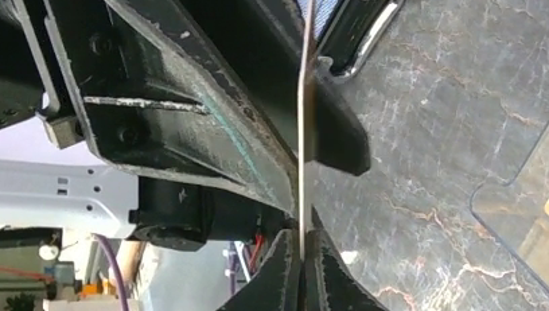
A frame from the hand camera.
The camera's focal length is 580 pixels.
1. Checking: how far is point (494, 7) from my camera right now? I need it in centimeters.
36.1 cm.
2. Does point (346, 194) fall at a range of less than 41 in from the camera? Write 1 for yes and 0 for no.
1
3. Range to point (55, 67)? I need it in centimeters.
19.2 cm.
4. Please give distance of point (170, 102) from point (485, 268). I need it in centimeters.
25.4 cm.
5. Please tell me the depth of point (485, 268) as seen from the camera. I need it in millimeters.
347 mm.
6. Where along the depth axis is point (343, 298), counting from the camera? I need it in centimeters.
9.5 cm.
